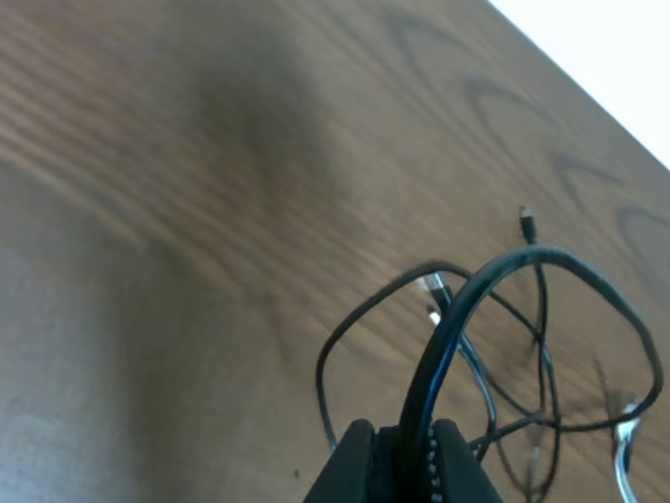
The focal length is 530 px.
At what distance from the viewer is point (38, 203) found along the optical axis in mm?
293

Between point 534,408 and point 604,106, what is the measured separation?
0.326m

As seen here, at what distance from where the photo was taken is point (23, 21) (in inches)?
12.16

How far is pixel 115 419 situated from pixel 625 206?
0.480m

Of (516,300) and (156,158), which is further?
(516,300)

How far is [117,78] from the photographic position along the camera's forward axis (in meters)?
0.323

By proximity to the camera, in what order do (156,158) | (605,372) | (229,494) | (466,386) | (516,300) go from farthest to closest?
(605,372)
(516,300)
(466,386)
(156,158)
(229,494)

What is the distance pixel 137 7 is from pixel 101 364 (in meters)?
0.211

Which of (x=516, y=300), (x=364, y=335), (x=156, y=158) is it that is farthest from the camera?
(x=516, y=300)

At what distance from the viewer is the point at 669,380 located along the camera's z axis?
0.478 m

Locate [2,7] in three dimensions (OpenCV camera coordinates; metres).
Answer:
(-0.175, -0.130, 0.307)

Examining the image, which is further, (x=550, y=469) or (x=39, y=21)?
(x=550, y=469)

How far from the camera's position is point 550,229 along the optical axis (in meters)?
0.449

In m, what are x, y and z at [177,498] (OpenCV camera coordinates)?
(-0.082, 0.131, 0.288)

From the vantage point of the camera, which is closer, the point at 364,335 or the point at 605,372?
the point at 364,335

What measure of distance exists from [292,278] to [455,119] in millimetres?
198

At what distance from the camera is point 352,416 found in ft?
1.106

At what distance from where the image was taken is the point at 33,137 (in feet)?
0.980

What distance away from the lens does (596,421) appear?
0.425 metres

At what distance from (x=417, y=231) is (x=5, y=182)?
0.814 feet

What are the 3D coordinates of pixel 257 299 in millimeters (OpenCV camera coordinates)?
(-46, 29, 328)

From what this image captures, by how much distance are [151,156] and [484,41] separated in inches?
12.18

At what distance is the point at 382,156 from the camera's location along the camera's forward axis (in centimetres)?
38.9
